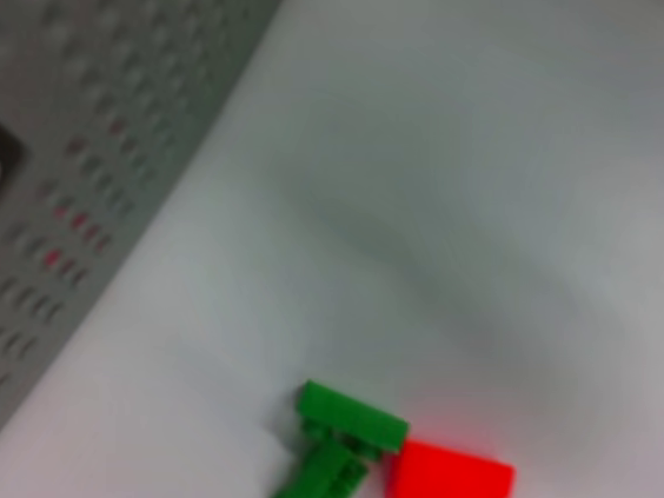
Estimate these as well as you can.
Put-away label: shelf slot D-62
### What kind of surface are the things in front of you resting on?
They are on a smooth, plain white or pale grey surface.

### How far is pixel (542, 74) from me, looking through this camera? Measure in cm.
24.3 cm

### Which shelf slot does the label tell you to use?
Slot D-62

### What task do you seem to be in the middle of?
Handling toy blocks

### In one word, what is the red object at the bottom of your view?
Block

